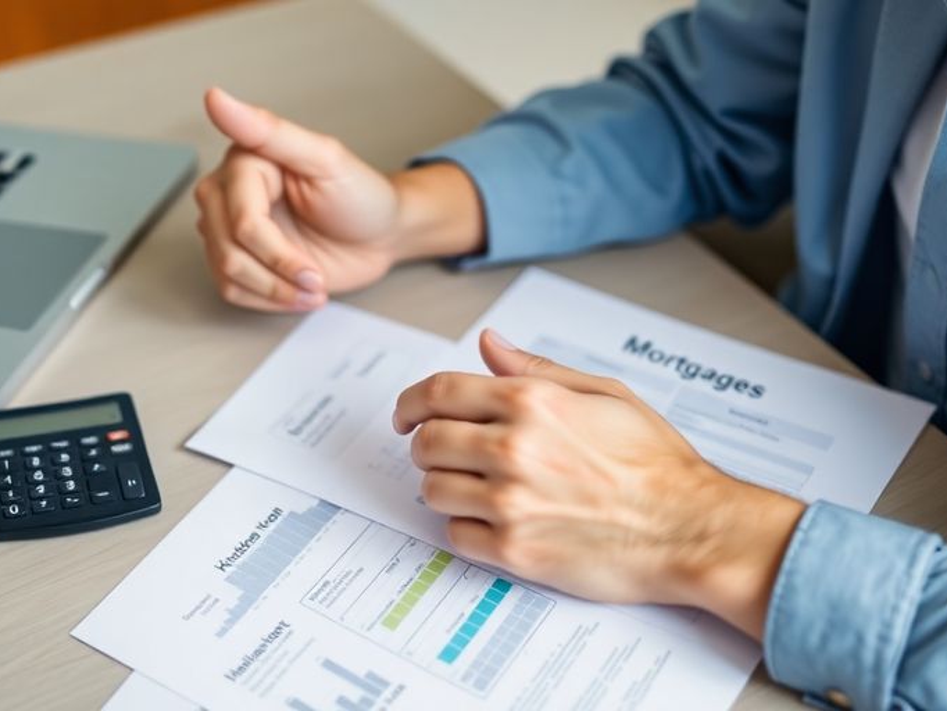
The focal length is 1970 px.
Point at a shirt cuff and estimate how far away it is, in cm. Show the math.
Pixel: (508, 192)
Opposite edges: (486, 127), (533, 257)
Size in the image = √((533 − 486)² + (257 − 127)²) = 138 px
Physical size ≈ 8.3 cm
Distance from the camera = focal length × physical size ÷ size in the image = 1970 × 8.3 ÷ 138 = 118.5 cm
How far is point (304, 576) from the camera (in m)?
0.961
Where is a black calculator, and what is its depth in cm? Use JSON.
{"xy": [64, 467], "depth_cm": 100.8}
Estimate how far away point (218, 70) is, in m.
1.354
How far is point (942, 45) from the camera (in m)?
1.058
